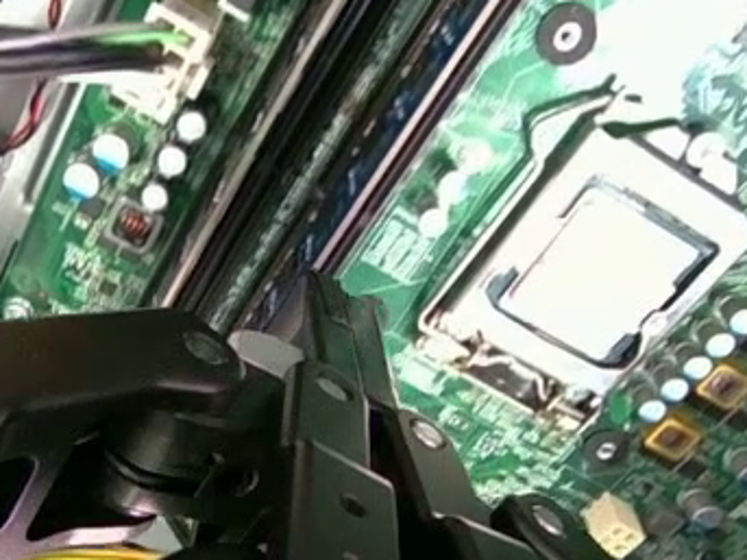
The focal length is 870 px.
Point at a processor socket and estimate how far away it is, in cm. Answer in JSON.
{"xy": [613, 238], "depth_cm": 18.8}
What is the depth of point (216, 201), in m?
0.174
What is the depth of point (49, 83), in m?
0.193
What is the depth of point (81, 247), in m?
0.206
